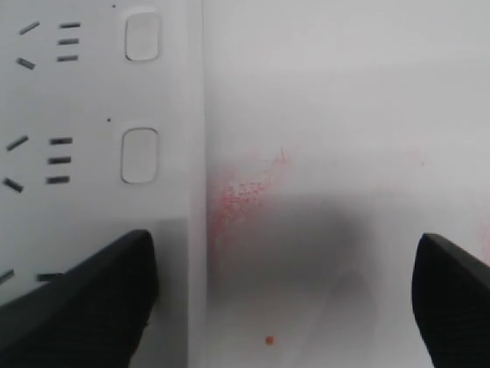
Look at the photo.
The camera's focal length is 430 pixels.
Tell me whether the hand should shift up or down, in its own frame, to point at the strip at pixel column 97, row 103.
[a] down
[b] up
b
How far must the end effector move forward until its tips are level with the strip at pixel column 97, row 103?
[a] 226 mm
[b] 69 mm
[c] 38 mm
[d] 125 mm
c
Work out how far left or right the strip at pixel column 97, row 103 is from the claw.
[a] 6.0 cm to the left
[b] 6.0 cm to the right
a
